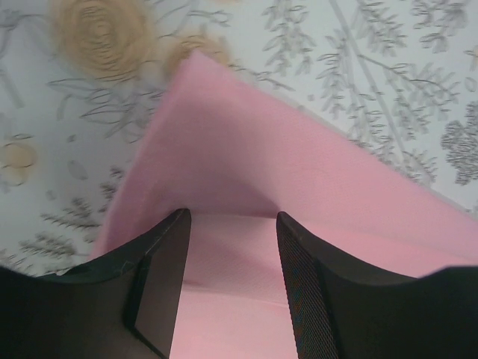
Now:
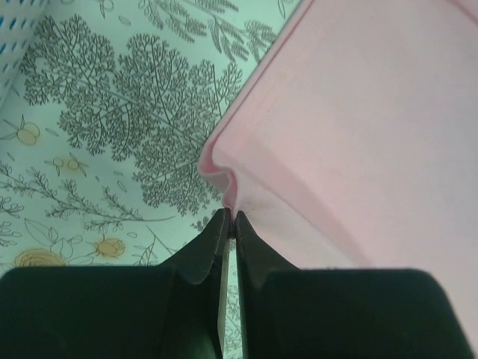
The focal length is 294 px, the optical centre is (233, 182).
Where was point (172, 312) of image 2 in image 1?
on the gripper
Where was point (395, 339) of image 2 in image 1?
on the gripper
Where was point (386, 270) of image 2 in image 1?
on the gripper
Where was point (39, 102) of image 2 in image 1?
out of view
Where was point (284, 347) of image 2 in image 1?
on the gripper
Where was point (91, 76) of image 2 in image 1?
out of view
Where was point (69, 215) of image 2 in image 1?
out of view
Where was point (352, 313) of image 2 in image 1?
on the gripper
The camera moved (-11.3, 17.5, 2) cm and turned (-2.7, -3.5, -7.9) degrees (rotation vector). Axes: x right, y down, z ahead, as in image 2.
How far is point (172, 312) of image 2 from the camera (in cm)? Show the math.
Same point in image 1: it moves with the camera, so can't triangulate
Depth by eye ≈ 3.4 cm
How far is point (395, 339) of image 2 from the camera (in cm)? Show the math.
Same point in image 1: it moves with the camera, so can't triangulate
Depth by eye ≈ 2.9 cm
